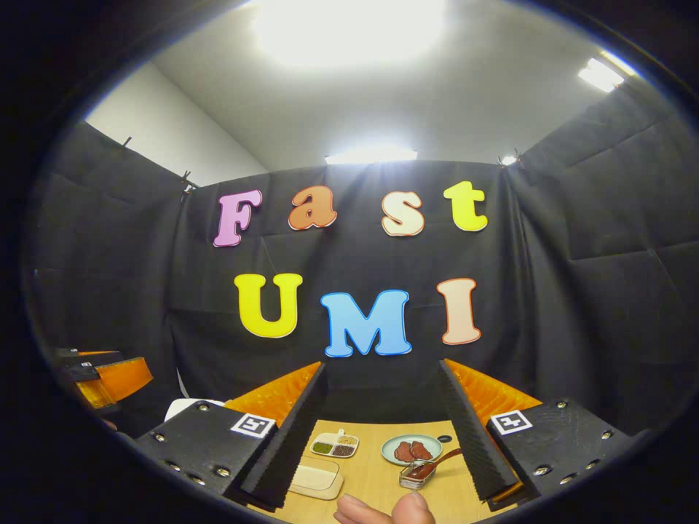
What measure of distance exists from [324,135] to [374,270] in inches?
93.67

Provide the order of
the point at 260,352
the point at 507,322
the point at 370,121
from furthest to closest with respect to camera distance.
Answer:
the point at 370,121 → the point at 260,352 → the point at 507,322

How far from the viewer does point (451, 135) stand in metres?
2.182

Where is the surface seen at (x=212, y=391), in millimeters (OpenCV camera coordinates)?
(-729, 727, 859)

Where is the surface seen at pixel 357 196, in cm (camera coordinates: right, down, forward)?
(2.9, -34.0, 102.6)

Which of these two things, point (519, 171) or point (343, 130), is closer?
point (519, 171)

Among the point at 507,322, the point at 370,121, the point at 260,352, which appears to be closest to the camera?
the point at 507,322

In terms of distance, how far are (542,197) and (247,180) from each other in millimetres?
1414

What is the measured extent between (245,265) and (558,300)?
4.227 ft

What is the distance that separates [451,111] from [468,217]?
1.859 m

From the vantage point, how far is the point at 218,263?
3.296 ft

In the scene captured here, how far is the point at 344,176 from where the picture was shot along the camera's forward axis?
3.488 feet

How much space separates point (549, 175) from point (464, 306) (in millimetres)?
724

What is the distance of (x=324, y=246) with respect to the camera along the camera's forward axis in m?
0.977

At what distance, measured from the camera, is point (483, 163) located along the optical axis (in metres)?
1.004

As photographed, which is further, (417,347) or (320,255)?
(320,255)

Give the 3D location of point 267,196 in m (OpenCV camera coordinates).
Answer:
(-0.416, -0.368, 1.076)

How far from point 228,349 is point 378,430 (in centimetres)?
75.2

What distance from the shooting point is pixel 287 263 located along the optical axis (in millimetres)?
974

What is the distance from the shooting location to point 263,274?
0.973m

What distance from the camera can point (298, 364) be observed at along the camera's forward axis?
87.4 cm

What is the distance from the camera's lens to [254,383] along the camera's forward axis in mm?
868
